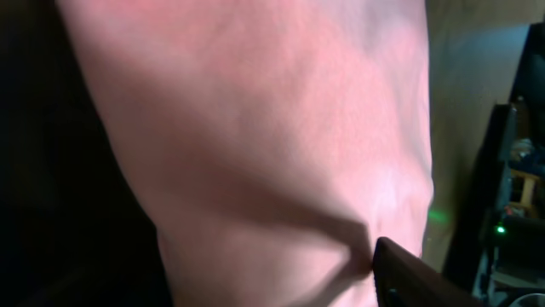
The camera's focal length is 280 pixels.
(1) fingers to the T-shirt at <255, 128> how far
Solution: About 4 cm.
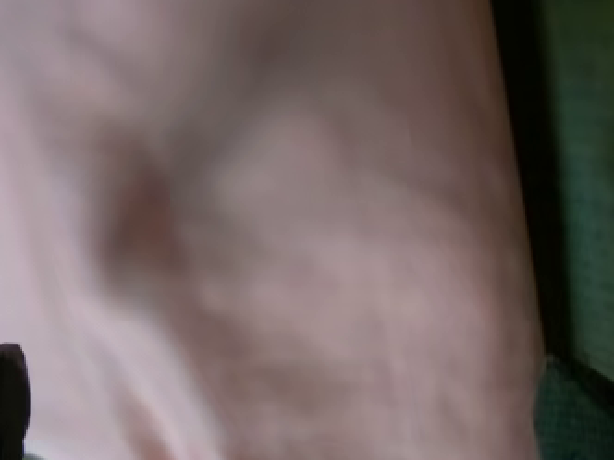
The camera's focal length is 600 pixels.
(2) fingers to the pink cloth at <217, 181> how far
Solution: About 5 cm.
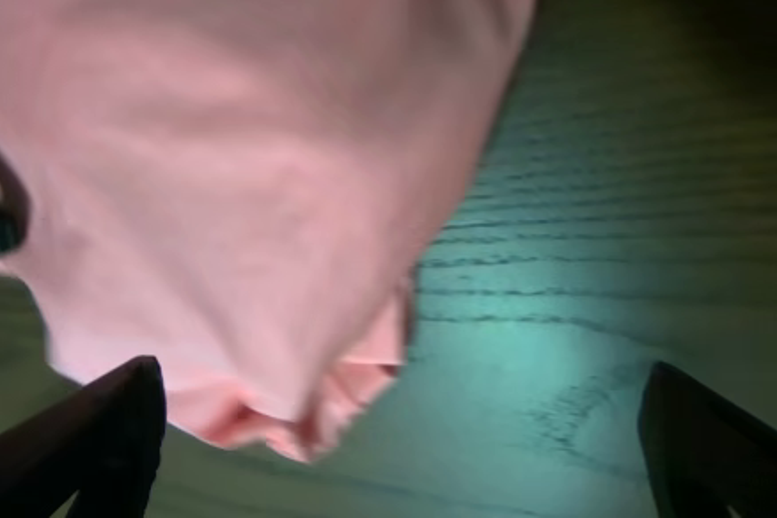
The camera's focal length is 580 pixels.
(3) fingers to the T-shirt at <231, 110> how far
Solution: About 9 cm.
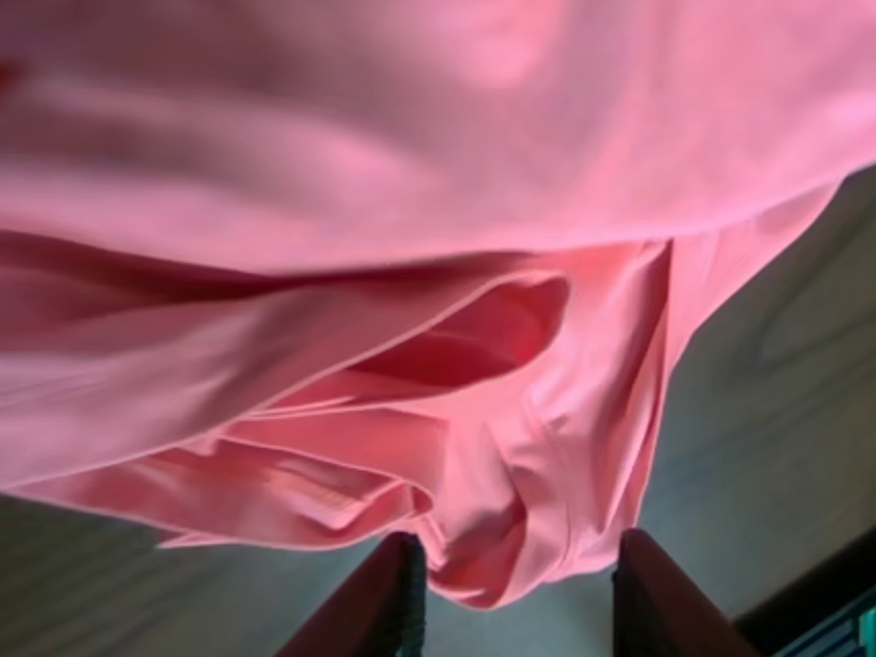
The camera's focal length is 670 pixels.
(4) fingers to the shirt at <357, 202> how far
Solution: About 8 cm.
